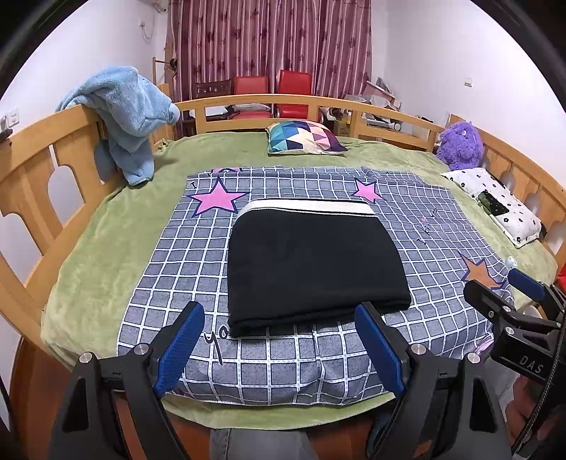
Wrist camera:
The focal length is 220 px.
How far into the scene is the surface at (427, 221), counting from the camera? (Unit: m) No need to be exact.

Around 0.58 meters.

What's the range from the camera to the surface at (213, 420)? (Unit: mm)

About 282 millimeters from the camera.

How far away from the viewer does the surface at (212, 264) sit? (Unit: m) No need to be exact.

The depth is 0.42 meters.

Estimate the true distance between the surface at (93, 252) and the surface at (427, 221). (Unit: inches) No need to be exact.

~38 inches

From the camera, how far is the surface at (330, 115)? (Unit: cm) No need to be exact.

Around 181 centimeters.

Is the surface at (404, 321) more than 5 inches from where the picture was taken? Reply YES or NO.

YES

